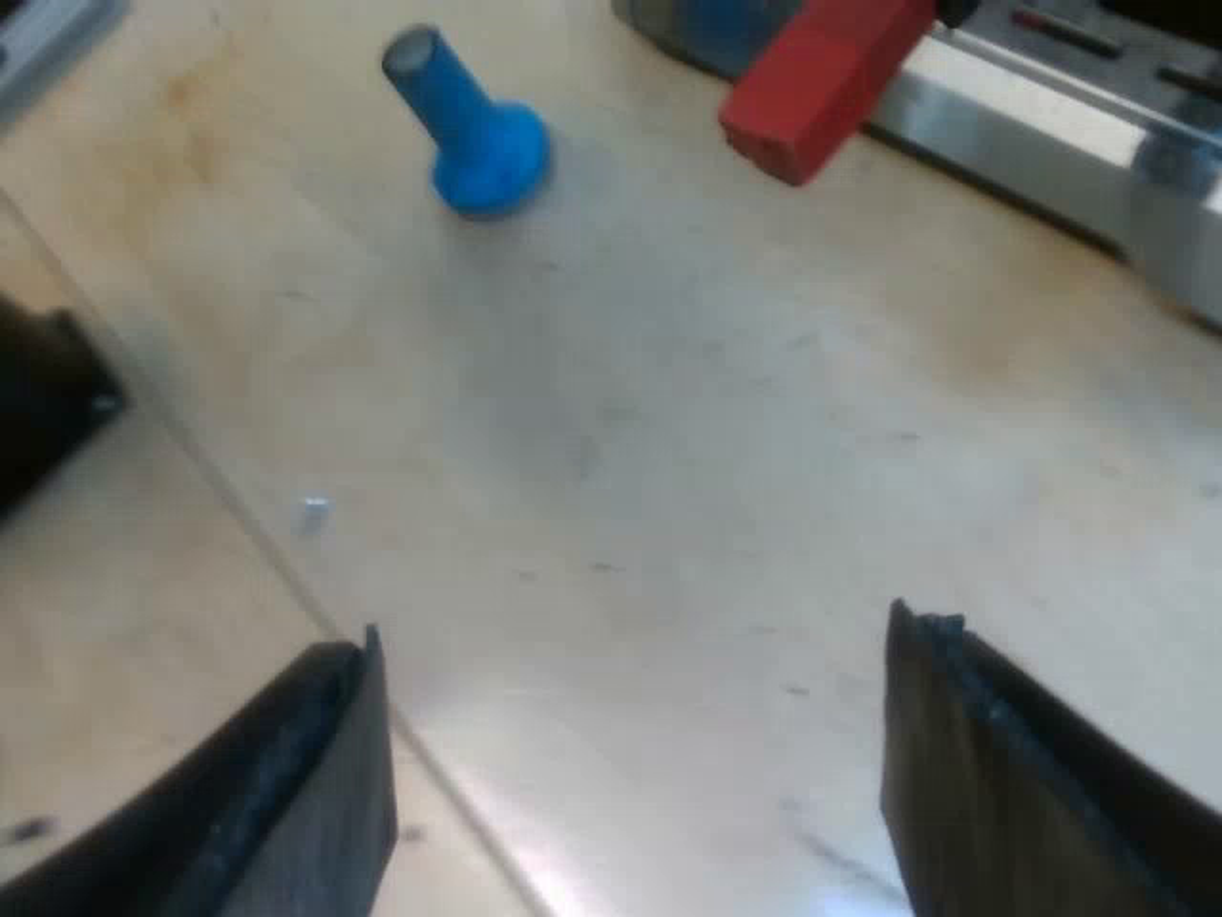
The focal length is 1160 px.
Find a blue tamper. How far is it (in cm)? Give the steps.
Position in the image: (493, 151)
Endpoints: (386, 54), (528, 196)
Apparent span = sqrt((528 - 386)^2 + (196 - 54)^2) = 201 px
Actual span: about 7.3 cm
Depth = focal length * actual span / apparent span = 1160 * 7.3 / 201 = 42.1 cm
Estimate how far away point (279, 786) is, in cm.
8.8
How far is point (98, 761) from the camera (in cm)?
42.5
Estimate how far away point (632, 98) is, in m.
0.47
